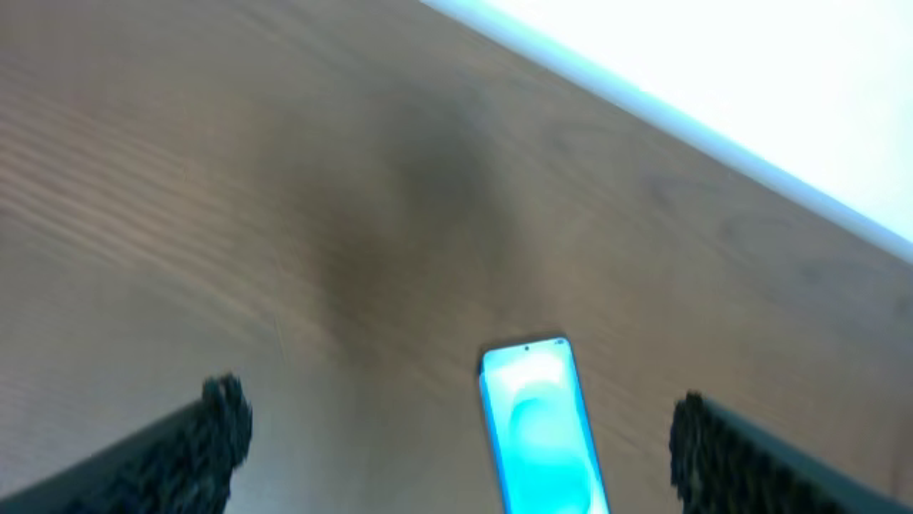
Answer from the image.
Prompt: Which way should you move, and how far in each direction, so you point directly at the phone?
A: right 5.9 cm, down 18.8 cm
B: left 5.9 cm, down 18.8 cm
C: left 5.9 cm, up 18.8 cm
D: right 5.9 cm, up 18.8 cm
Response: A

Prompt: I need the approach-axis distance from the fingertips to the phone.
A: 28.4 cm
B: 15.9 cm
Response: B

